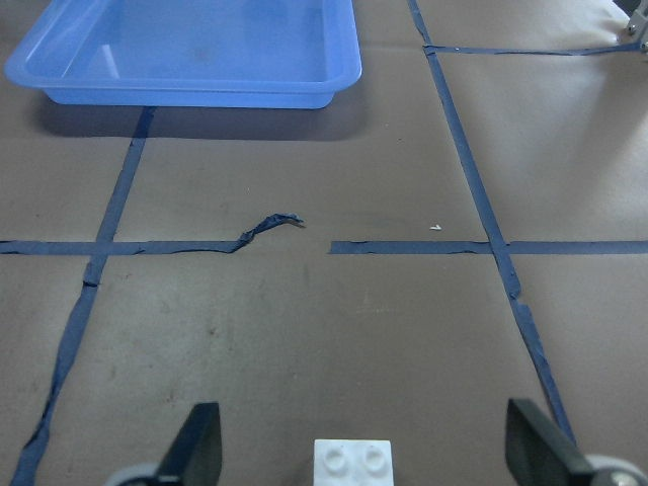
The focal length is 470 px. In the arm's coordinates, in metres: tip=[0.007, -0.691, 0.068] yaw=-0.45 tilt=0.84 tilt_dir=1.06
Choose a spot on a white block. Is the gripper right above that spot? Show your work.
White block: at (342, 463)
Where the gripper would land: (350, 451)
Offset right in the picture ~ -0.003 m
Offset up in the picture ~ -0.005 m
Picture right, in the arm's axes = (cos(yaw), sin(yaw)) = (cos(-0.45), sin(-0.45)) = (0.900, -0.435)
Picture up, in the arm's axes = (-sin(yaw), cos(yaw)) = (0.435, 0.900)
Move = offset right * picture right + offset up * picture up = -0.003 * (0.900, -0.435) + (-0.005) * (0.435, 0.900) = (-0.005, -0.003) m
Goal = tip + move = (0.007, -0.691) + (-0.005, -0.003) = (0.002, -0.694) m
Distance to move = sqrt((-0.005)**2 + (-0.003)**2) = 0.006 m
Lined up (within 0.02 m)? 0.006 < 0.02, so yes
